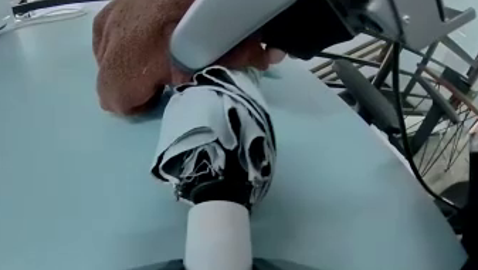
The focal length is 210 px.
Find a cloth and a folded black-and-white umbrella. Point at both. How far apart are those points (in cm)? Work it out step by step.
Cloth: at (139, 44), depth ≈ 10.5 cm
Folded black-and-white umbrella: at (221, 144), depth ≈ 10.2 cm
Gap across the image ≈ 7.0 cm
Depth gap = 10.5 - 10.2 = 0.3 cm
Distance = √(gap across the image² + depth gap²) = √(7.0² + 0.3²) = 7.0 cm
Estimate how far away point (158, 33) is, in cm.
10.3
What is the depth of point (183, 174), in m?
0.11
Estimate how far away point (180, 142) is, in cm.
10.3
